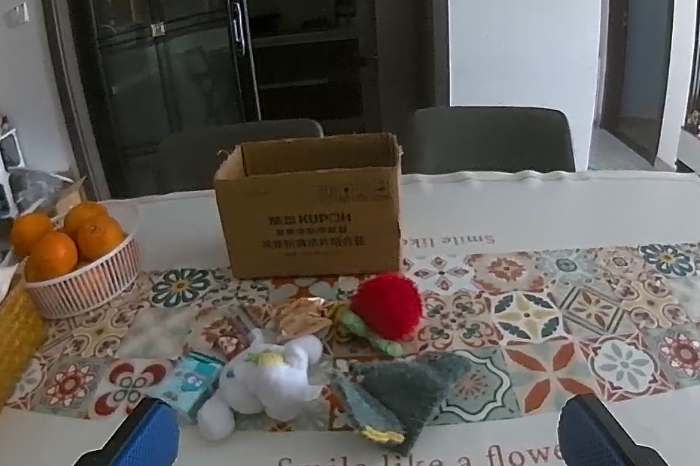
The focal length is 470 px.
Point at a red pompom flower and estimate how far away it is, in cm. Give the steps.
Position in the image: (388, 303)
Endpoints: (359, 285), (419, 323)
Apparent size = sqrt((419 - 359)^2 + (323 - 285)^2) = 71 px
Real size: about 7.5 cm
Distance from the camera = focal length * real size / apparent size = 470 * 7.5 / 71 = 49.6 cm
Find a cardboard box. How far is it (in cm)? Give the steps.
Position in the image: (304, 207)
Endpoints: (219, 210), (398, 202)
Apparent size = sqrt((398 - 219)^2 + (210 - 202)^2) = 179 px
Real size: about 22.5 cm
Distance from the camera = focal length * real size / apparent size = 470 * 22.5 / 179 = 59.1 cm
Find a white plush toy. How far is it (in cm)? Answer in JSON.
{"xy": [266, 377], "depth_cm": 40.0}
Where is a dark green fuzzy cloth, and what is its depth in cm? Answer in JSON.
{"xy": [391, 397], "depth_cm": 40.6}
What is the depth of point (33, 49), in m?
1.403
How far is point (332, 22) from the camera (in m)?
1.743
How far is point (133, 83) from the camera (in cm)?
164.6
